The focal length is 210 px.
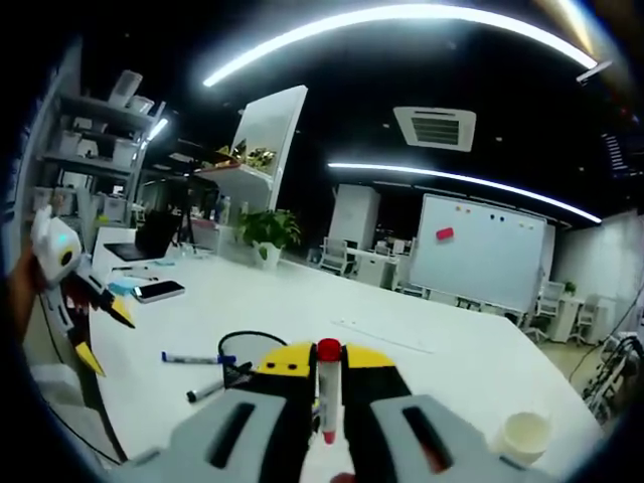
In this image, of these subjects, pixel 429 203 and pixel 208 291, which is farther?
pixel 429 203

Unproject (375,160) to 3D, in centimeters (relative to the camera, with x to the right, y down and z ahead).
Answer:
(90.6, -165.2, 403.5)

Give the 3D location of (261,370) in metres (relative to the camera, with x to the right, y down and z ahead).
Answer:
(-0.028, 0.051, 0.069)

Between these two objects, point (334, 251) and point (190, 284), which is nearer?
point (190, 284)

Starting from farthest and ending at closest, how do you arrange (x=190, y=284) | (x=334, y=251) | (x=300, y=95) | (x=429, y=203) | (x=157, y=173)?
(x=157, y=173), (x=334, y=251), (x=300, y=95), (x=429, y=203), (x=190, y=284)

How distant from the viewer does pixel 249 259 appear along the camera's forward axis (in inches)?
43.76

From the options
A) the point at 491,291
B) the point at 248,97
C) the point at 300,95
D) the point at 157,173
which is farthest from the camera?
the point at 157,173

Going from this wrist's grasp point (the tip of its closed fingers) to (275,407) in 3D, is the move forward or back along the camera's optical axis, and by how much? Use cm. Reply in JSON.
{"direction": "back", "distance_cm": 7.9}

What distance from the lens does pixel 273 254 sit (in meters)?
1.063

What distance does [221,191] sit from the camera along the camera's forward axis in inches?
64.27

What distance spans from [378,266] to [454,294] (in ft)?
6.946

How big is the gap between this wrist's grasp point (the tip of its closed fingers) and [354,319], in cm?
53.2

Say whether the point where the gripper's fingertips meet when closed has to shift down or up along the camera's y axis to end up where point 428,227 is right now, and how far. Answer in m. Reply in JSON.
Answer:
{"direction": "up", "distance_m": 0.142}

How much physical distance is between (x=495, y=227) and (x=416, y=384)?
1147 millimetres

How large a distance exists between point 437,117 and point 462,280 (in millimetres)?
1828

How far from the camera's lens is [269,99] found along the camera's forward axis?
1494mm

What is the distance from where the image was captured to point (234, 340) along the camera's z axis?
0.226m

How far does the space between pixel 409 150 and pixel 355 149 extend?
1022 mm

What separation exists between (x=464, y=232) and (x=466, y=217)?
9.6 centimetres

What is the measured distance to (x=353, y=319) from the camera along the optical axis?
24.46 inches

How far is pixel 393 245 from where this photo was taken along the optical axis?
18.600 feet

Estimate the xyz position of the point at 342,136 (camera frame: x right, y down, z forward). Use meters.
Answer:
(0.196, -1.818, 3.344)

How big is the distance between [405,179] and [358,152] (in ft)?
5.852

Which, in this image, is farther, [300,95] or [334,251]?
[334,251]

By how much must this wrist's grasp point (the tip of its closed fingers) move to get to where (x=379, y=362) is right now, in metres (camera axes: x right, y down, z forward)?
(0.010, -0.001, -0.046)

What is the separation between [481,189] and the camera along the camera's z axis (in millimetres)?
3825

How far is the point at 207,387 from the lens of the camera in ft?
0.656
